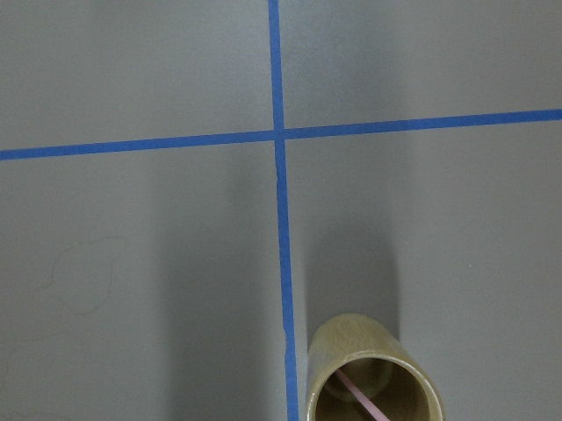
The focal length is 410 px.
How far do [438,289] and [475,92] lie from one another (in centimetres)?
18.6

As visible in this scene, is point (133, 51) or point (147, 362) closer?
point (147, 362)

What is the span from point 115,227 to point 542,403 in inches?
16.44

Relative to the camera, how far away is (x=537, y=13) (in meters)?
0.379

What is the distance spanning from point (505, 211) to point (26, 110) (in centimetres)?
47.6

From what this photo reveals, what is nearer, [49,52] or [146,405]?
[146,405]

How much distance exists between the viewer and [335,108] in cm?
38.7

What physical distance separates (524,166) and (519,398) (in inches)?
8.07

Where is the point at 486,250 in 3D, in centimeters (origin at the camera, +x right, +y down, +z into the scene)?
(18.3, 3.7, 36.4)

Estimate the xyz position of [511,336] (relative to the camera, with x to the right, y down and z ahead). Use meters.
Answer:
(0.201, 0.112, 0.356)

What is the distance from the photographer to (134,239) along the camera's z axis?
1.287ft

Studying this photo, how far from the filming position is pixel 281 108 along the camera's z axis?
0.392m

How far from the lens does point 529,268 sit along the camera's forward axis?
36.0 centimetres

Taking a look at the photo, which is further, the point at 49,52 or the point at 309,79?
the point at 49,52

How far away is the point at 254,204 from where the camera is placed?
0.385 meters

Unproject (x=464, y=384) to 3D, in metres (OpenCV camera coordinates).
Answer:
(0.160, 0.154, 0.356)

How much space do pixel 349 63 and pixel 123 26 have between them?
23.3cm

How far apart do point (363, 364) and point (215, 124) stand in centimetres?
26.2

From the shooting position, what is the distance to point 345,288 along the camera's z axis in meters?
0.371

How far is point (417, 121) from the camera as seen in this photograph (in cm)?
37.9

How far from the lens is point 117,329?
38.6cm
